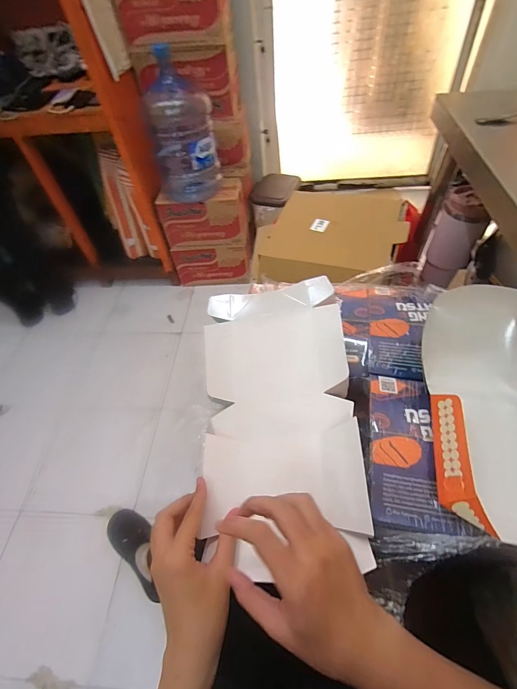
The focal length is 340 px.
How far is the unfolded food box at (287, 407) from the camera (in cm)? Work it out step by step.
Edge pixels: (333, 289), (360, 569)
Actual span ~ 32.1 cm
Span in pixels = sqrt((360 - 333)**2 + (569 - 289)**2) = 281 px
Distance = focal length * actual span / span in pixels = 340 * 32.1 / 281 = 38.8 cm
